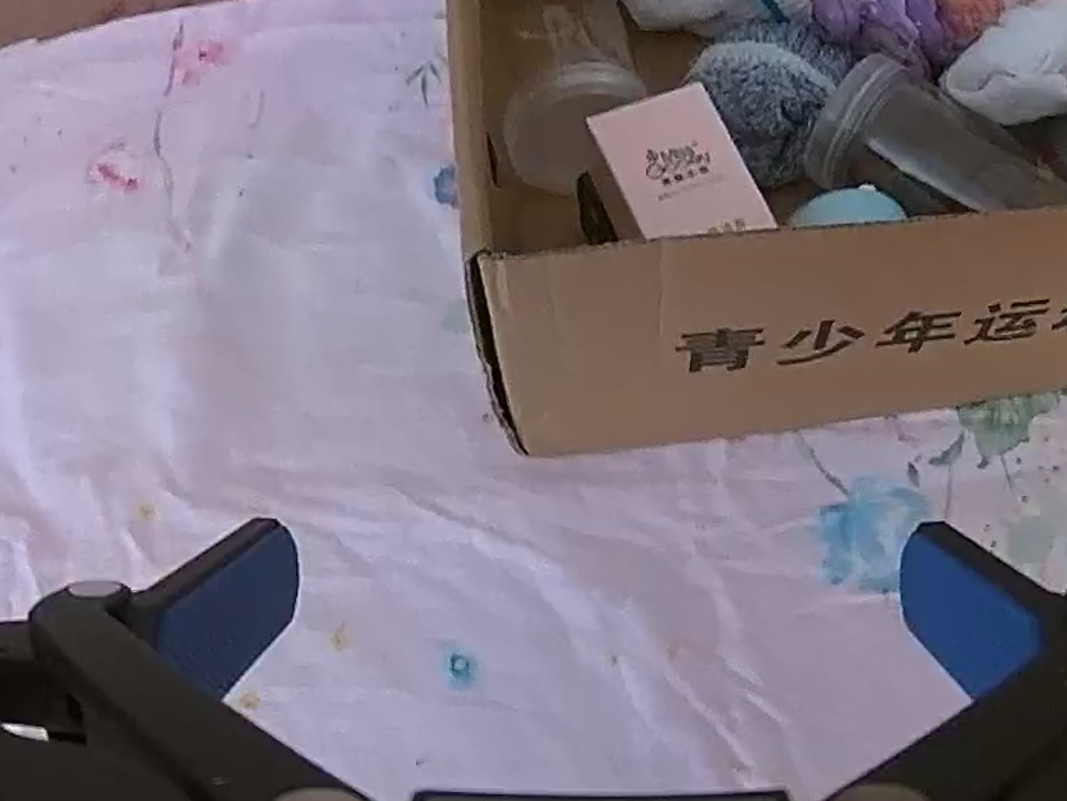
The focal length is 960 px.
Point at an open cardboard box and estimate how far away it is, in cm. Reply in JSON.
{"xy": [933, 327], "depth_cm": 24.9}
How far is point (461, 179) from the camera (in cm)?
21.7
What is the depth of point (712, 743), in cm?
24.5
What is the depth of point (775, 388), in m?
0.270
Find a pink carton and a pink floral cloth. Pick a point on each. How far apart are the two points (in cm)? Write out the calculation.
Pink carton: pixel (673, 178), depth ~ 27.2 cm
Pink floral cloth: pixel (160, 260), depth ~ 33.9 cm
Offset across the image ~ 18.9 cm
Depth offset = 33.9 - 27.2 = 6.7 cm
Distance = sqrt(offset across the image**2 + depth offset**2) = sqrt(18.9**2 + 6.7**2) = 20.1 cm
